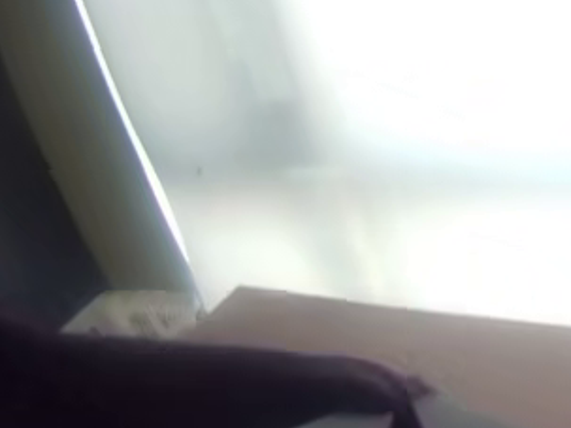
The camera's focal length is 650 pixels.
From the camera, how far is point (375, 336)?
92.5 cm.
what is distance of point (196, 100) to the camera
130.3 cm.
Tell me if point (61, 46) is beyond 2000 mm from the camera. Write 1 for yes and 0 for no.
0
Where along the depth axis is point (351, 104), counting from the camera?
104.2 cm.
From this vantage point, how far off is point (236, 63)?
117.2 cm.
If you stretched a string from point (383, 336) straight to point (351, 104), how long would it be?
37.8 cm.
